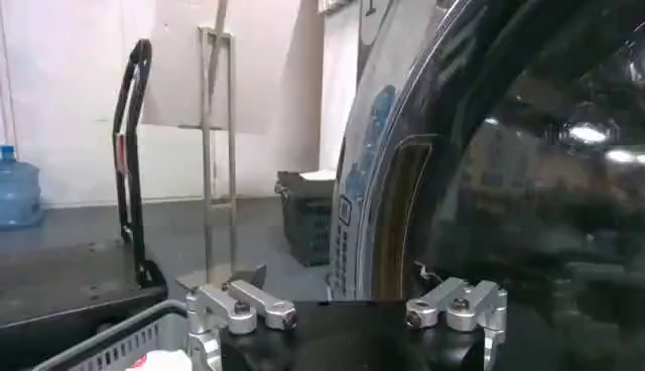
Give me the depth of the spot at (144,74). 83.4 centimetres
Next, the distance between the spot at (240,58) and the spot at (96,293). 94.3 centimetres
Which is the far one, the spot at (240,58) or the spot at (96,293)? the spot at (240,58)
i need the depth for the spot at (55,337) 79.7 centimetres
At what distance from the camera does the spot at (126,299) appear? 86.6 centimetres
Say how far the spot at (176,317) is from the spot at (126,299). 20.3 centimetres
Say the depth of the spot at (176,317). 76.8 centimetres
In three-dimensional space, how far apart are the spot at (46,324) and the spot at (144,74)? 64.4 centimetres
